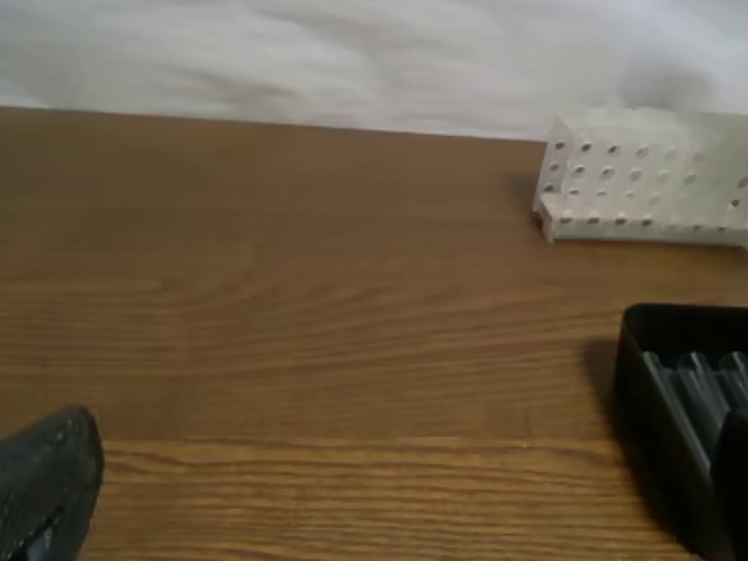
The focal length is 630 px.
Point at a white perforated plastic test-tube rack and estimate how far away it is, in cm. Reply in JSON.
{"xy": [663, 175], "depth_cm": 47.6}
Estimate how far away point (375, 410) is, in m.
0.32
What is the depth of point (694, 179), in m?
0.48
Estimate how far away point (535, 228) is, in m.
0.50
